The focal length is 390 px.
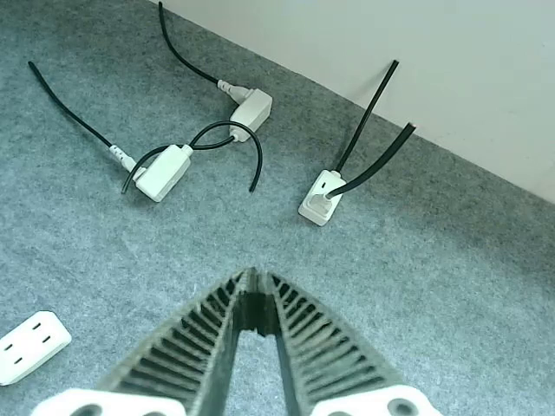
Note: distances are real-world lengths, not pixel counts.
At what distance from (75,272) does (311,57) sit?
299 millimetres

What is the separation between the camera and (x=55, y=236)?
1.096 feet

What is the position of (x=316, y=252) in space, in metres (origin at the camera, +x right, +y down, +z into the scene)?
(0.027, 0.042, 0.377)

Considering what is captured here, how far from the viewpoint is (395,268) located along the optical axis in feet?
1.268

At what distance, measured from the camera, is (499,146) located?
1.365ft

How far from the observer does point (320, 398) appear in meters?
0.083

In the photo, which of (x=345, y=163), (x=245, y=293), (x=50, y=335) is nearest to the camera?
(x=245, y=293)

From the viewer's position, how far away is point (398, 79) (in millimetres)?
387

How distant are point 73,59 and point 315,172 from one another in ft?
0.913

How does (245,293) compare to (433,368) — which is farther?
(433,368)

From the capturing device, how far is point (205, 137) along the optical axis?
40.3cm

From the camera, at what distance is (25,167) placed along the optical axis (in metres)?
0.353

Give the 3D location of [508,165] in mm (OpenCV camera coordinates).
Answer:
(243, -48, 434)

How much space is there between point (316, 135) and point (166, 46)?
195 millimetres

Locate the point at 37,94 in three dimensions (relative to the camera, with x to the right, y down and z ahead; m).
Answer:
(-0.246, -0.112, 0.385)

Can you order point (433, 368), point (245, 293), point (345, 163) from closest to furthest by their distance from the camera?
point (245, 293) < point (433, 368) < point (345, 163)

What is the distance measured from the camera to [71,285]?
321mm

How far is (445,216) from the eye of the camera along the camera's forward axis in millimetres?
421

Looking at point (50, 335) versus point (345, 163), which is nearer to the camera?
point (50, 335)

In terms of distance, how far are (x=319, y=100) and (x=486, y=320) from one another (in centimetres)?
29.0

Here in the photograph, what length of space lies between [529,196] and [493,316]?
15.8 centimetres

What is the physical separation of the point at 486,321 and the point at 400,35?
0.281 metres

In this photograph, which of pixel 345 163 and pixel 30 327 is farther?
pixel 345 163
